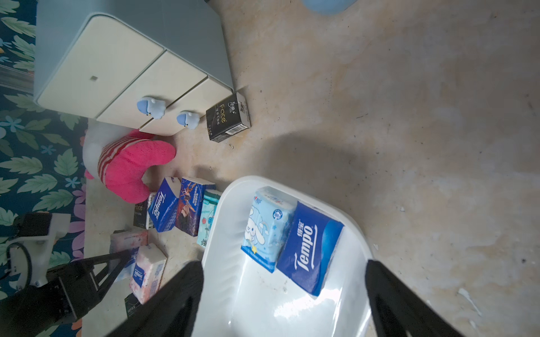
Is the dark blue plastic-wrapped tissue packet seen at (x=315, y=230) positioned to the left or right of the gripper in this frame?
right
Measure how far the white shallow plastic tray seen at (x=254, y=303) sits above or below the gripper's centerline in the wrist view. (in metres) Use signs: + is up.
-0.178
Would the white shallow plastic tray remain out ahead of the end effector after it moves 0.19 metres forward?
no
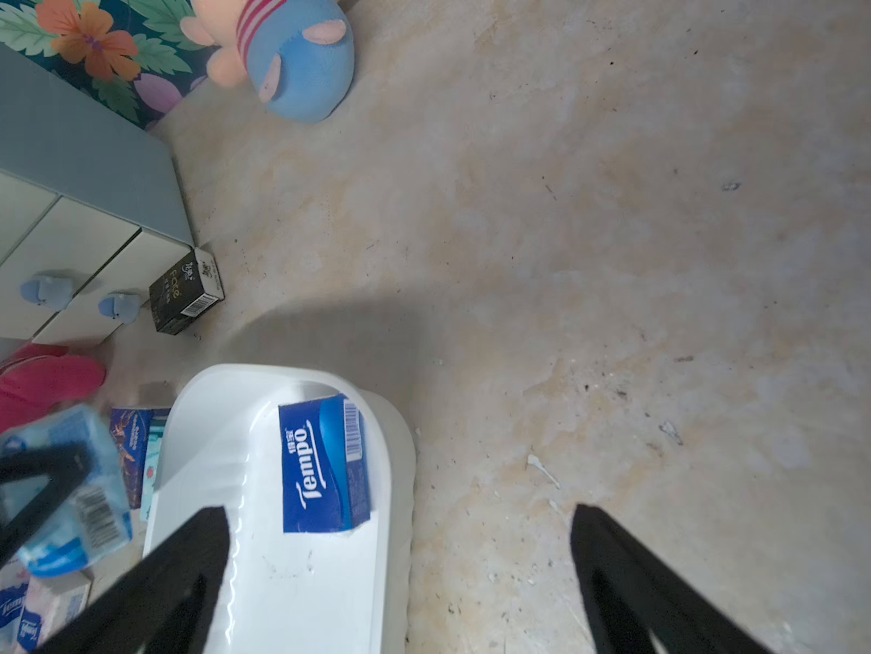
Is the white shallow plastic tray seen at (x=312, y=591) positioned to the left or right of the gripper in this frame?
left
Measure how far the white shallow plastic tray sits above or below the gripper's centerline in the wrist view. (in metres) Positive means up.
-0.173
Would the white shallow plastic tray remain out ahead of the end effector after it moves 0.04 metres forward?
yes
